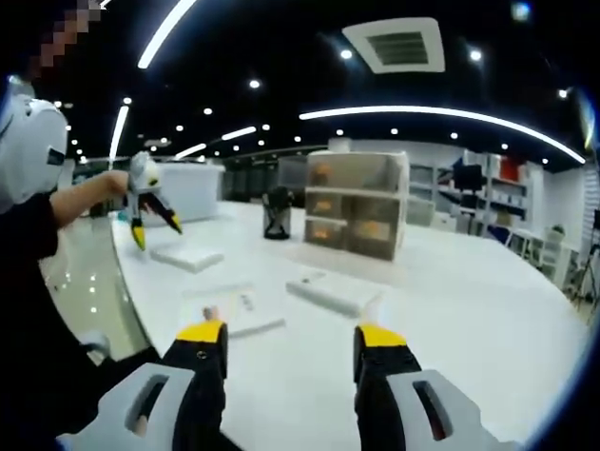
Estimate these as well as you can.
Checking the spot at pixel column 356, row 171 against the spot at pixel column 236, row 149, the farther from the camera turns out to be the spot at pixel column 236, row 149.
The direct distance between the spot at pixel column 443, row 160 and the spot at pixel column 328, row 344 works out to 5.63 m.
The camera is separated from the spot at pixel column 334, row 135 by 5.16 m.
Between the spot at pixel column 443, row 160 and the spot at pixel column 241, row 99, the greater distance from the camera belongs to the spot at pixel column 443, row 160.
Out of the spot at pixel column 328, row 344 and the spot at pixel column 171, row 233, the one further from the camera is the spot at pixel column 171, row 233.
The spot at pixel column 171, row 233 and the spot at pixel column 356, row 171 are 0.58 m apart.
